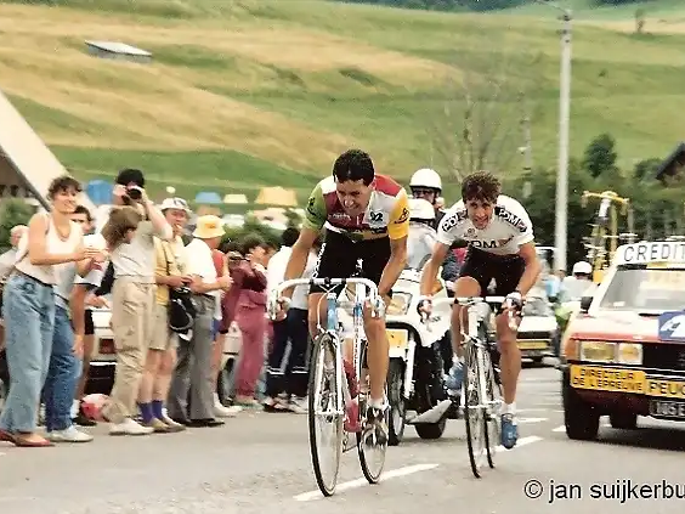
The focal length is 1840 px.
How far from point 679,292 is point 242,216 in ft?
200

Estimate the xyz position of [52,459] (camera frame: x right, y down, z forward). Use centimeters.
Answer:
(-210, 147, 1336)

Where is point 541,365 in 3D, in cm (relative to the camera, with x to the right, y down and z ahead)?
(384, 209, 3549)

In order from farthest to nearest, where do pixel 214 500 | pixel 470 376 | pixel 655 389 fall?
pixel 655 389
pixel 470 376
pixel 214 500

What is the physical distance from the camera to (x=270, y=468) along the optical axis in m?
12.7

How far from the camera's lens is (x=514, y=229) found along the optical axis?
12817mm

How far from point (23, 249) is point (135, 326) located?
1502mm

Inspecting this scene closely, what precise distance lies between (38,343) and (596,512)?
18.3ft

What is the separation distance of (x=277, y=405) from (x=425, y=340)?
4500 mm

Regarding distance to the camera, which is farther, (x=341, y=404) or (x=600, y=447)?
(x=600, y=447)

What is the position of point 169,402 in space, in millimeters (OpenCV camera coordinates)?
(-1642, 1383, 17439)

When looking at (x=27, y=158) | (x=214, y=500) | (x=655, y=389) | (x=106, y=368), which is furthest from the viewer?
(x=27, y=158)

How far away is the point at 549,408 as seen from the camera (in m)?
20.8

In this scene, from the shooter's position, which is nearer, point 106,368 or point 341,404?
point 341,404

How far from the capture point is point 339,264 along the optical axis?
11.8 m

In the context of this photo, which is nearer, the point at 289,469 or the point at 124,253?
the point at 289,469

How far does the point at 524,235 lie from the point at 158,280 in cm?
459

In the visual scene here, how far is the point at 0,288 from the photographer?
16265 mm

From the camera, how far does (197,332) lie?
56.6ft

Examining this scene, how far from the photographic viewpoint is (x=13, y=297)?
14.6m

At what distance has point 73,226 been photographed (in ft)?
48.8

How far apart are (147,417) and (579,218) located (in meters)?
57.5

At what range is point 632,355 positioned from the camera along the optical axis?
15.5 m
